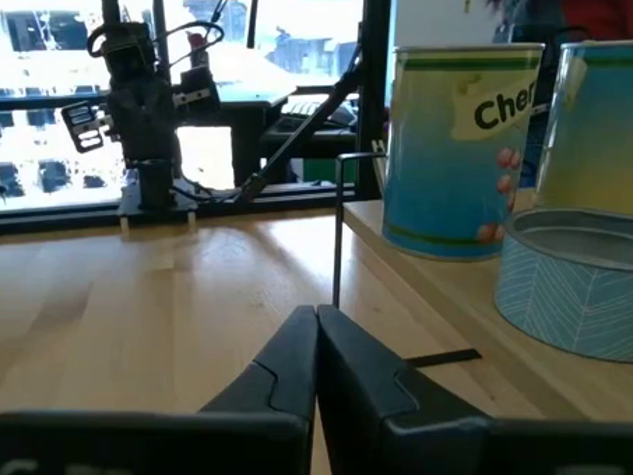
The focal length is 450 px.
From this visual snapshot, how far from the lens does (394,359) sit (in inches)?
3.04

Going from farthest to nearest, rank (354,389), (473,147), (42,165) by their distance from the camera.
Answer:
(42,165), (473,147), (354,389)

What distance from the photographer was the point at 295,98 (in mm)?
1472

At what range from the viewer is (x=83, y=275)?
531 millimetres

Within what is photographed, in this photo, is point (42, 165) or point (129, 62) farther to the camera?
point (42, 165)

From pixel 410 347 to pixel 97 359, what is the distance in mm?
279

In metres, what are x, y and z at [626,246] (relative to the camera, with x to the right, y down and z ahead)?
(0.119, 0.004, 0.186)

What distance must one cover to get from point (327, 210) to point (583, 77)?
0.564 metres

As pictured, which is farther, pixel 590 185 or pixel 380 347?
pixel 590 185

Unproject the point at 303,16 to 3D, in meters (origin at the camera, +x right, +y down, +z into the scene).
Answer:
(-0.093, -1.481, 3.048)

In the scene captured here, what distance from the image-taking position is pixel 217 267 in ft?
1.856

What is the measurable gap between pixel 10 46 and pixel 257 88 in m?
2.259

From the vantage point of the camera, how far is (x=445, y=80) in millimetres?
205

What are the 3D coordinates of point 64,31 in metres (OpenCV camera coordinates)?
(-1.575, -1.292, 2.685)

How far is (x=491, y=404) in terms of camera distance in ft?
1.153

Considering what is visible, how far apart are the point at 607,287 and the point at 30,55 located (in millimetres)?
3335

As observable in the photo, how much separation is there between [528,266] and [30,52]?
331.3 centimetres

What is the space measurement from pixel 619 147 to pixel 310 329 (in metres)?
0.224

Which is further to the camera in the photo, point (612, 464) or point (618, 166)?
point (618, 166)

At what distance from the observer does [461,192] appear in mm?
221

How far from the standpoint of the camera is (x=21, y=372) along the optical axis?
1.175 feet

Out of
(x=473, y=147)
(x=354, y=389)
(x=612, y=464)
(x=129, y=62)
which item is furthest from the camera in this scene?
(x=129, y=62)

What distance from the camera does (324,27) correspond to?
3114 millimetres
